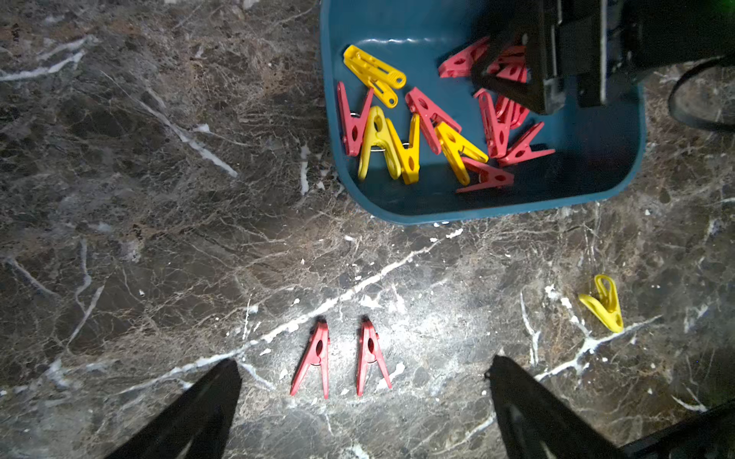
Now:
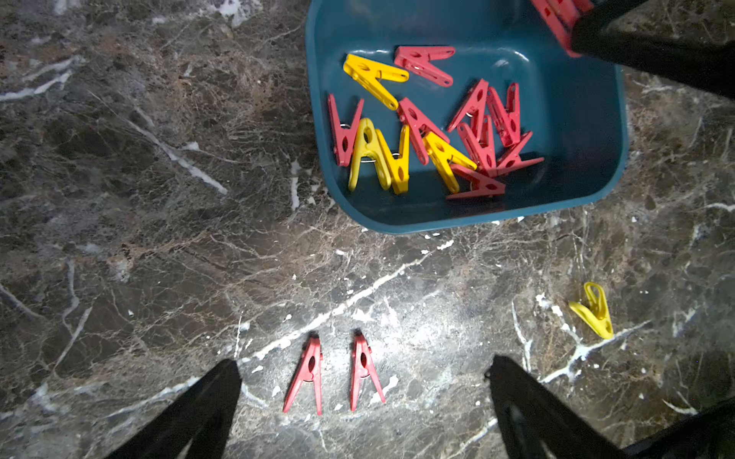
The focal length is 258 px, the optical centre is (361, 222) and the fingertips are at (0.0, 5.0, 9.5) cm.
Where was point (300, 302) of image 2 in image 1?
[308, 287]
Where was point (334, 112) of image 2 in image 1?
[343, 101]
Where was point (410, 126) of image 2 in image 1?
[420, 115]
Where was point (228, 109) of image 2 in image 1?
[239, 92]
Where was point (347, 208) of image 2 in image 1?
[357, 195]
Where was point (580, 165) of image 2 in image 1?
[595, 159]
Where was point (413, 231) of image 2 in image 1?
[422, 222]
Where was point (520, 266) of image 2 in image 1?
[529, 257]
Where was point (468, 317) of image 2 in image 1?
[476, 307]
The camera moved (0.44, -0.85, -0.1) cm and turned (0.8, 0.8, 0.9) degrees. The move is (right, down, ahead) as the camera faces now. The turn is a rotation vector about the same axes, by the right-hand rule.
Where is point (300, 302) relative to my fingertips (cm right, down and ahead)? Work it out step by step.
Match in image 1: (308, 287)
Lens distortion: small
With the camera's turn undone = (308, 287) rotated by (-0.8, -0.8, -0.9) degrees = (305, 292)
Disparity in y = 292 - 302 = -10 px
Pixels from centre = 292 - 222 = 70 px
Depth = (focal length * move down - pixels from centre * move ahead) / disparity = (258 * (-0.85) - 70 * (-0.1)) / (-10) = (-219.3 - (-7)) / (-10) = -212.3 / (-10) = 21.2 cm
Right of the camera ~ -5.0 cm
Down from the camera ~ 6.1 cm
From the fingertips = (right, down, depth) - fingertips = (-5.0, 6.1, 21.2) - (0.0, 5.0, 9.5) = (-5.0, 1.1, 11.7) cm
Is that point where the fingertips would close? no
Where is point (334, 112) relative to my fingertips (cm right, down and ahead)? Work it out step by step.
Match in image 1: (343, 101)
Lens distortion: small, but non-square pixels can throw off triangulation
Depth ~ 21.0 cm
Right of the camera ~ -2.2 cm
Down from the camera ~ -8.4 cm
From the fingertips = (right, down, depth) - fingertips = (-2.2, -8.4, 21.0) - (0.0, 5.0, 9.5) = (-2.2, -13.4, 11.5) cm
Is that point where the fingertips would close? no
